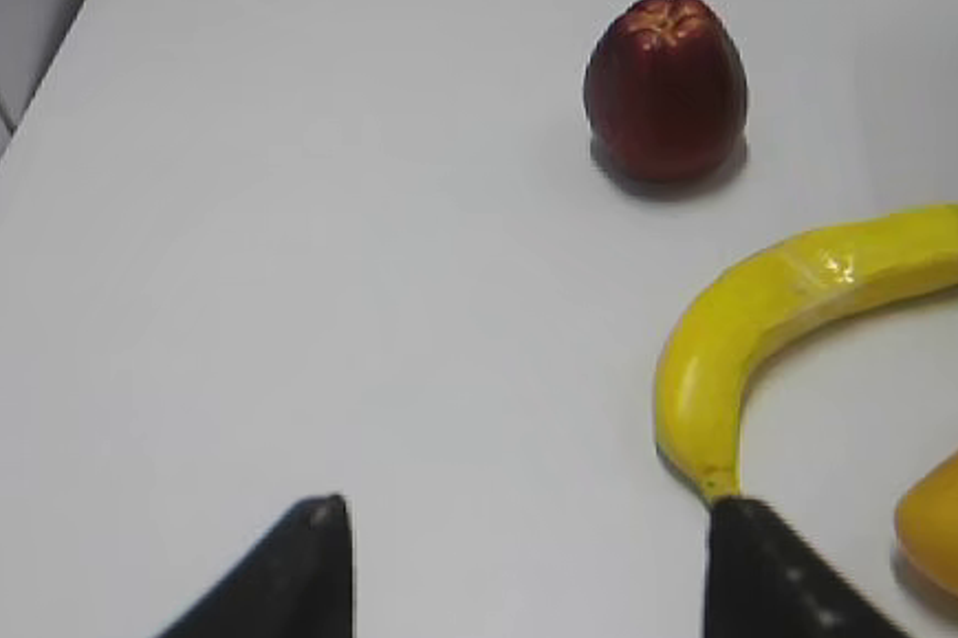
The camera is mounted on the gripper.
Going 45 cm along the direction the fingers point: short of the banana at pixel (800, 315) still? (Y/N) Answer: N
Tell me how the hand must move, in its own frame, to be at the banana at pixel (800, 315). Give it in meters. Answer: right 0.113 m; down 0.090 m; forward 0.304 m
